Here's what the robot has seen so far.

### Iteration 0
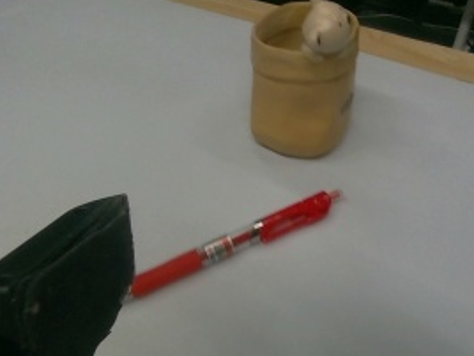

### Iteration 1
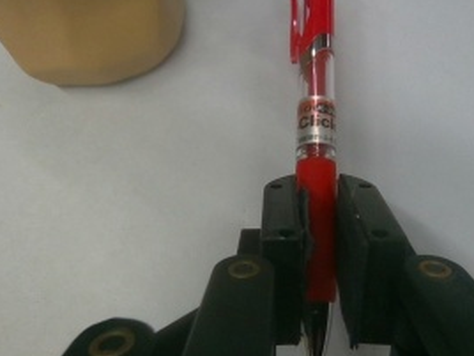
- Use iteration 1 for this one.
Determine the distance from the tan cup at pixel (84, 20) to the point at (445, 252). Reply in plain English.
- A straight line from the tan cup at pixel (84, 20) to the point at (445, 252) would be 5.6 inches long.
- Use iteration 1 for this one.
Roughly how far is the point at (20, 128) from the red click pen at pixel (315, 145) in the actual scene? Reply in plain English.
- In the real scene, the point at (20, 128) and the red click pen at pixel (315, 145) are separated by 4.9 inches, point to point.
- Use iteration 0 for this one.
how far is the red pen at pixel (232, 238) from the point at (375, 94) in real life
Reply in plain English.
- distance from the point at (375, 94) to the red pen at pixel (232, 238) is roughly 7.6 inches
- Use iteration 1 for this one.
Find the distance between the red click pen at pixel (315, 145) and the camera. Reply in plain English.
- Looking through the camera, the red click pen at pixel (315, 145) is about 3.9 inches away.
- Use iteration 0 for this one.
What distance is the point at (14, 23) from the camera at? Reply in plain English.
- From the lens, the point at (14, 23) is about 19.0 inches away.
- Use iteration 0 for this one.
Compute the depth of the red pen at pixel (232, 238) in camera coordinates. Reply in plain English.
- The red pen at pixel (232, 238) appears at a camera distance of 8.7 inches.
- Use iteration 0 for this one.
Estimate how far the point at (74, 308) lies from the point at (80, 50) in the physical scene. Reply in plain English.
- The actual distance between the point at (80, 50) and the point at (74, 308) is close to 16.1 inches.
